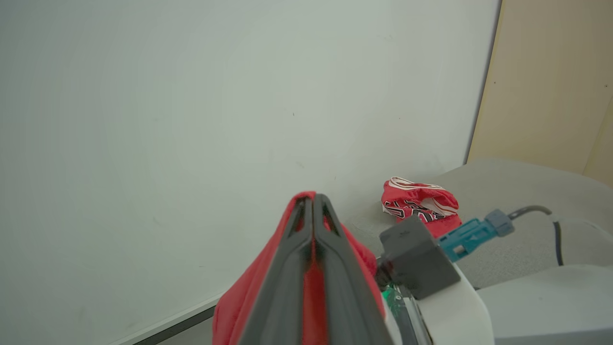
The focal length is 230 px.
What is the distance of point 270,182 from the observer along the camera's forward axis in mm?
722

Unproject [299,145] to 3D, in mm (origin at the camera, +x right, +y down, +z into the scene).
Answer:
(-25, -124, 745)

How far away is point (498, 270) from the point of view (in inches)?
16.80

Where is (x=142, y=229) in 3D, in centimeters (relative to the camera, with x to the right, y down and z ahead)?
(-39.2, 10.9, 54.4)

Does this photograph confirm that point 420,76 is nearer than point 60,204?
No

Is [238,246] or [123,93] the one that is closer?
[123,93]

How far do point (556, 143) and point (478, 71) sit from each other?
1.855 feet

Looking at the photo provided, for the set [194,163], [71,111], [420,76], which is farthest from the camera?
[420,76]

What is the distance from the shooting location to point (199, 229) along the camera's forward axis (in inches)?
24.80

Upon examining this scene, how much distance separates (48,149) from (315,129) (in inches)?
25.10

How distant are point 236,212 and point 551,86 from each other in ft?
5.332

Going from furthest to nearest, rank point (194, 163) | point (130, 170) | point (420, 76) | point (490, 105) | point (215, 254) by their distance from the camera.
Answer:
point (490, 105) > point (420, 76) > point (215, 254) > point (194, 163) > point (130, 170)

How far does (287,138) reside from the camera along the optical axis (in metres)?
0.712

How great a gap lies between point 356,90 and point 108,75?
0.693 meters

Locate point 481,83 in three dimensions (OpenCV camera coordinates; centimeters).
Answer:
(106.8, -61.7, 137.9)

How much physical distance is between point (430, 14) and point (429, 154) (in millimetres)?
651

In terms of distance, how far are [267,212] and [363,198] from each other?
18.39 inches

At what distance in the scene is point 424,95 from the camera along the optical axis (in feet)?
3.490

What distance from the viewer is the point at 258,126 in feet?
2.123

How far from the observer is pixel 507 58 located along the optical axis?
1.212 m

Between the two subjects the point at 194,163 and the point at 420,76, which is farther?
the point at 420,76

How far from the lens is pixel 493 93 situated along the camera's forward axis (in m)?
1.308

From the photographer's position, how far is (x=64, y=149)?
0.423 m
